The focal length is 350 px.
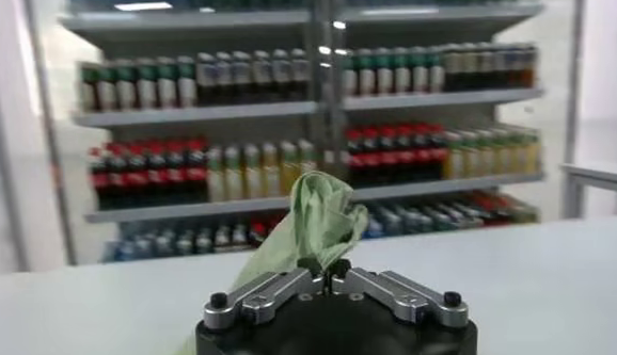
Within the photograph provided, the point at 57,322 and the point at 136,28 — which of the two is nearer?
the point at 57,322

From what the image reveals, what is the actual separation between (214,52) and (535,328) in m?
1.546

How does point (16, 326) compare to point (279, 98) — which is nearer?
point (16, 326)

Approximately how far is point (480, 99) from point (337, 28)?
2.205ft

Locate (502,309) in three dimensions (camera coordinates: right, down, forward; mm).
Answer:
(246, 168, 448)

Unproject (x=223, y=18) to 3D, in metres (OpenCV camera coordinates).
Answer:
(-0.310, -0.578, 1.272)

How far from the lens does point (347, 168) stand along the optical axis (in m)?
1.291

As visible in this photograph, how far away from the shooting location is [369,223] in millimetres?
1485

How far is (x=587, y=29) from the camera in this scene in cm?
205.7

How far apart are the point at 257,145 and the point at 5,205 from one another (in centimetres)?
137.9

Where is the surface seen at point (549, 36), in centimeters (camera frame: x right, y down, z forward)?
(138.3, -80.9, 203.0)

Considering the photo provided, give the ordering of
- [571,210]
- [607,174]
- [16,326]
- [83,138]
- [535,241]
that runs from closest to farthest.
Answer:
[16,326], [535,241], [607,174], [571,210], [83,138]

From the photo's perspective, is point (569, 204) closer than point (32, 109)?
Yes

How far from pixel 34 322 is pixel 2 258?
1.835 metres

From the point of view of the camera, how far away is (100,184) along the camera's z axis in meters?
1.278

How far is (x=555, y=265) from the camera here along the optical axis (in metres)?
0.555

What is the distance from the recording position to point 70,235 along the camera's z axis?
1.226 metres

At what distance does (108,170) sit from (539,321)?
1.343 m

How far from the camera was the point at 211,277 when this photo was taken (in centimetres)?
57.4

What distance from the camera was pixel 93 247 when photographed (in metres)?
1.697

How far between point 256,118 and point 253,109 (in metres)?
0.306

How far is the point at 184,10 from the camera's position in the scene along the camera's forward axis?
1.289 m

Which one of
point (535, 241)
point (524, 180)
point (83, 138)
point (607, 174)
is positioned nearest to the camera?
point (535, 241)
